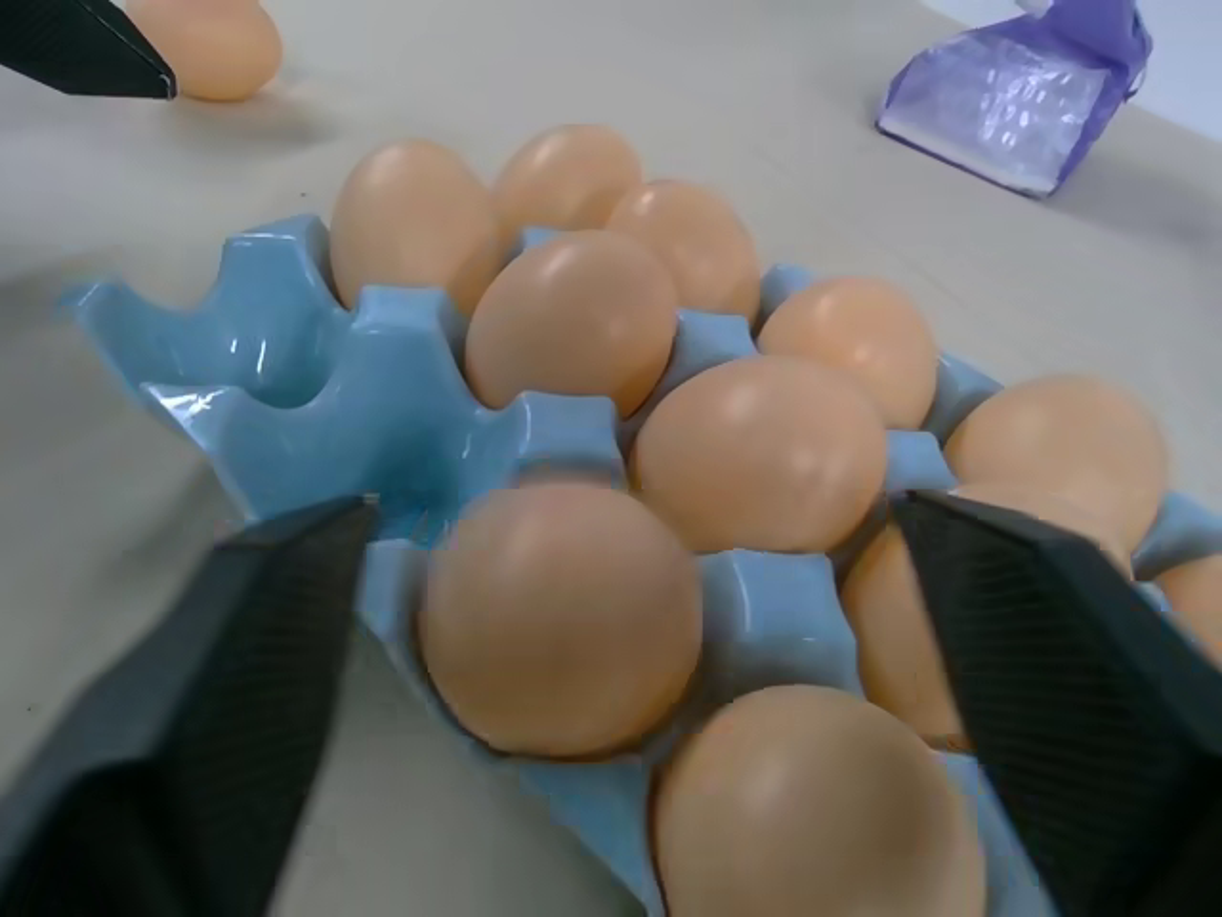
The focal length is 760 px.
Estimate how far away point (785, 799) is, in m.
0.092
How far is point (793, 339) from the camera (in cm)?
18.2
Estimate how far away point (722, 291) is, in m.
0.194
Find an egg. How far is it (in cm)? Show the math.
Location: (804, 807)
Endpoints: (655, 801), (967, 801)
Span in pixels = 967 - 655 = 312 px
Real span ≈ 4.0 cm
Depth = focal length * real span / span in pixels = 760 * 4.0 / 312 = 9.7 cm
